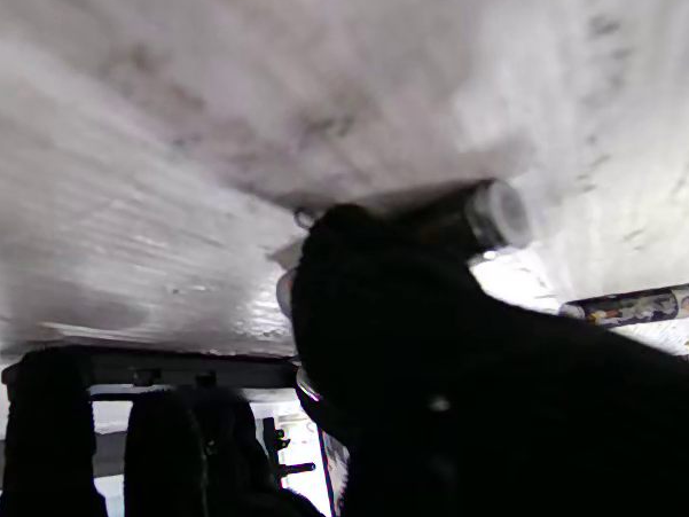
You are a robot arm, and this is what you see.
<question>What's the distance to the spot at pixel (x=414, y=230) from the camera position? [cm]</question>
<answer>9.7</answer>
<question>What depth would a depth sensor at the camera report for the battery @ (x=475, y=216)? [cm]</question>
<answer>9.4</answer>
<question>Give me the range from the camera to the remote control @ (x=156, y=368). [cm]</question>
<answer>17.2</answer>
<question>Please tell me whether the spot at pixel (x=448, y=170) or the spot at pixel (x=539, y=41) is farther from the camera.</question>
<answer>spot at pixel (x=448, y=170)</answer>
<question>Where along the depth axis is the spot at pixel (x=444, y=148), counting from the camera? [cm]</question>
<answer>7.9</answer>
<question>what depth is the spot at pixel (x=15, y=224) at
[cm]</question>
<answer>7.1</answer>
